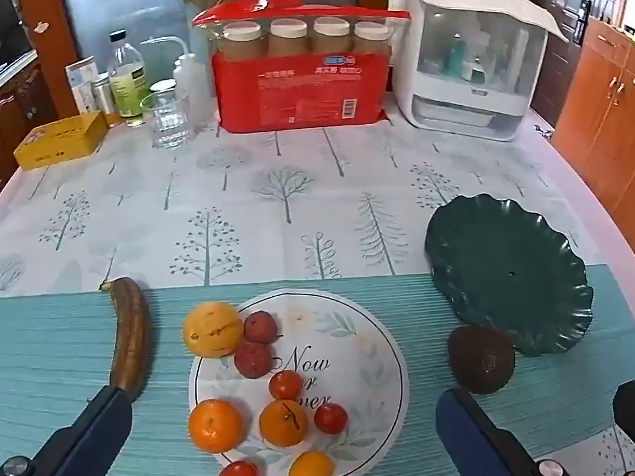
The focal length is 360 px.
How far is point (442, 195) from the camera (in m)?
0.474
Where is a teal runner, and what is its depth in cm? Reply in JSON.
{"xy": [34, 360], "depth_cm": 33.8}
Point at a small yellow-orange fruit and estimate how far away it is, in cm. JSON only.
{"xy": [310, 470], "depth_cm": 25.4}
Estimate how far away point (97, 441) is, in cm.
8.6
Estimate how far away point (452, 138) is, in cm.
57.2
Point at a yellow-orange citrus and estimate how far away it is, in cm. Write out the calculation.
Pixel: (212, 329)
Endpoints: (182, 329), (243, 329)
Apparent size = 243 − 182 = 61 px
True size ≈ 5.4 cm
Depth = focal length × true size / apparent size = 360 × 5.4 / 61 = 31.9 cm
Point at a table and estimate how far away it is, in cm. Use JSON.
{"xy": [548, 171], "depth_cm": 52.3}
